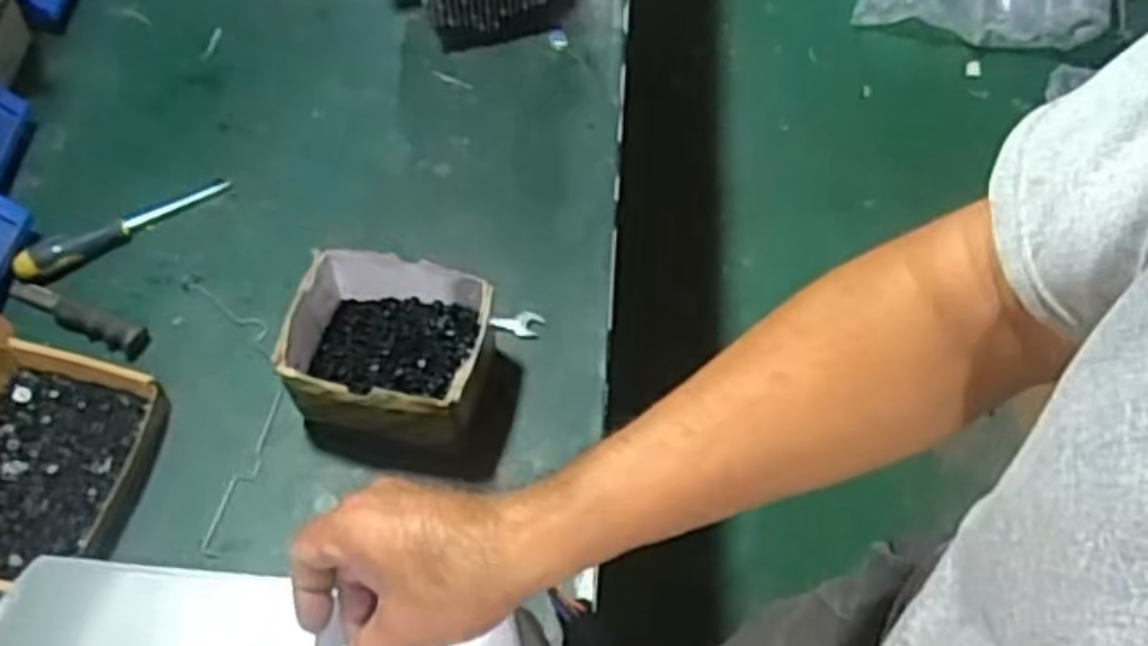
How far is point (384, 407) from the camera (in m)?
0.720
